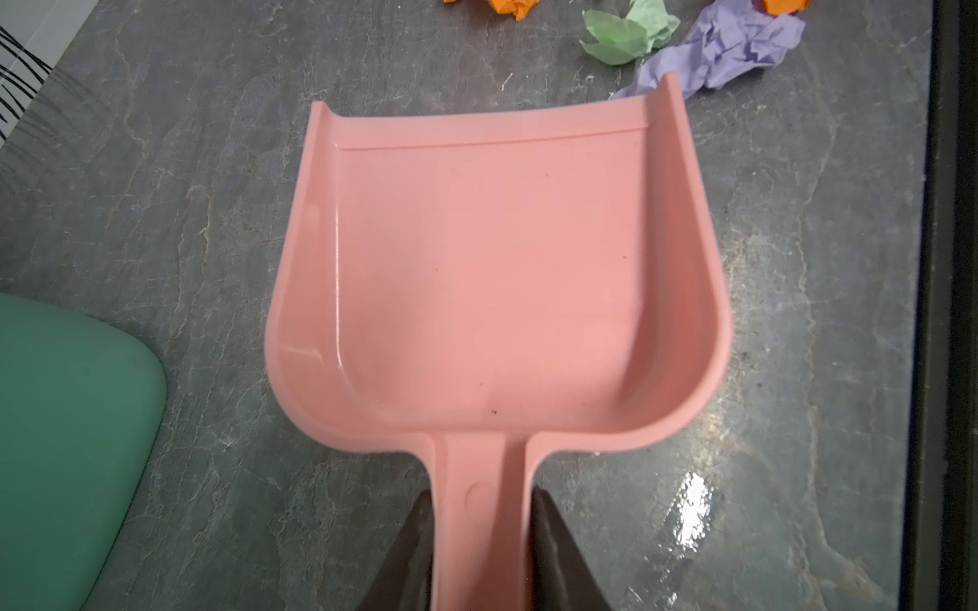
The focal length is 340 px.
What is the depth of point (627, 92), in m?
0.226
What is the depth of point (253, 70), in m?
0.292
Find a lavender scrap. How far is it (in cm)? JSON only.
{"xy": [725, 47], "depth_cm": 21.2}
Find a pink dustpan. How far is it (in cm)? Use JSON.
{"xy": [497, 265], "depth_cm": 14.2}
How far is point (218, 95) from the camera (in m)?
0.292
